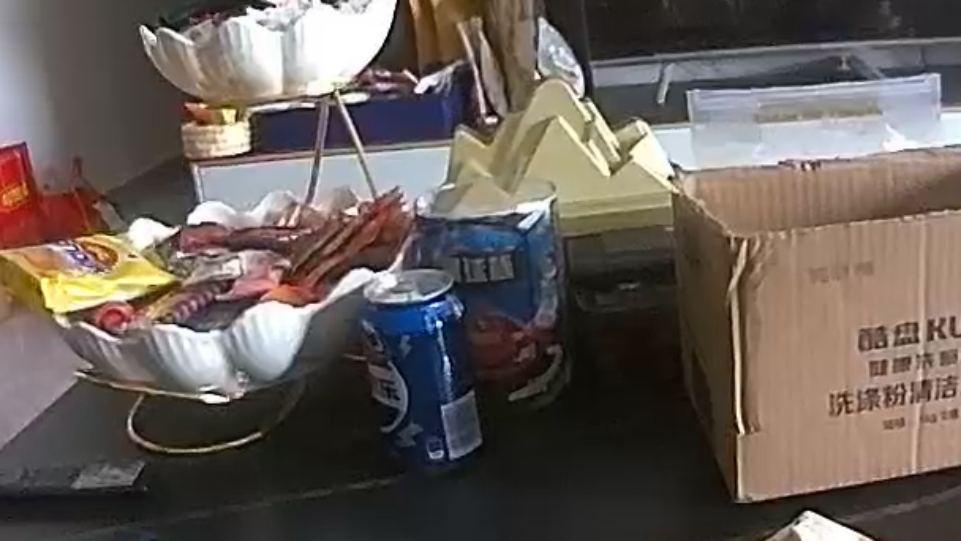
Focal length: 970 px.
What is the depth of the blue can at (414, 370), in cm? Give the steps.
Physical size ≈ 5.9 cm
Edge pixels: (368, 379), (468, 361)
Size in the image = √((468 − 368)² + (379 − 361)²) = 102 px
Depth = focal length × physical size / size in the image = 970 × 5.9 / 102 = 56.1 cm
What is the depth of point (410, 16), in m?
1.896
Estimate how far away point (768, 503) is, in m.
0.510
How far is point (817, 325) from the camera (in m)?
0.469
